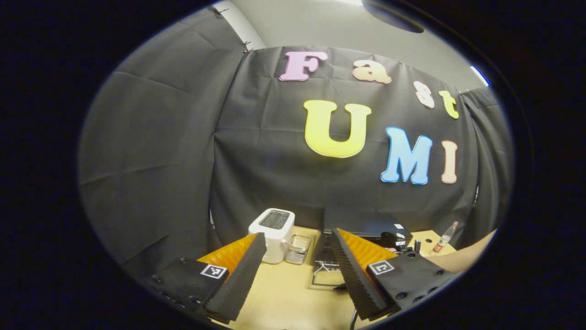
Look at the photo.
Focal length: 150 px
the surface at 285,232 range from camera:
0.453 m
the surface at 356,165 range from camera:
0.682 m
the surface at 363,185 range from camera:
0.686 m
